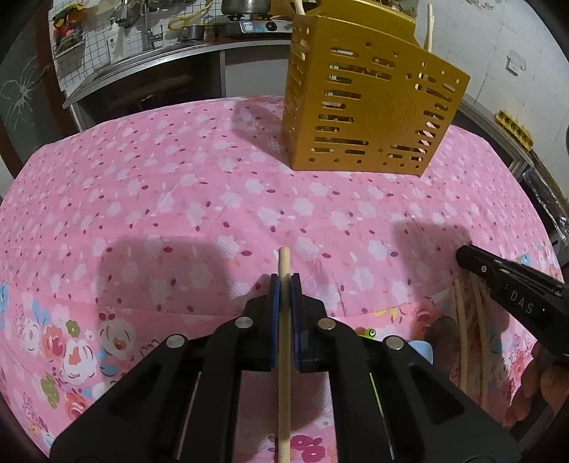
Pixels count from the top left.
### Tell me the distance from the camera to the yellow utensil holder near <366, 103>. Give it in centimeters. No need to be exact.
~14 centimetres

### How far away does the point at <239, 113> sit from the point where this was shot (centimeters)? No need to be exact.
~24 centimetres

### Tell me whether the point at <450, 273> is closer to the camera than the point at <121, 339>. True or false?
false

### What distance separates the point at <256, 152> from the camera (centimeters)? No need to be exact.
~20 centimetres

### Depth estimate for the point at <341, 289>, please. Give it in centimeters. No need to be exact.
~13 centimetres

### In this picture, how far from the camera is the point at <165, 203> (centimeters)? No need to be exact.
~15 centimetres

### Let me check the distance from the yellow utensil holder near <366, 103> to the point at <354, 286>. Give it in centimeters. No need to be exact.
~13 centimetres

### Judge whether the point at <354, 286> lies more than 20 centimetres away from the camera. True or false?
false

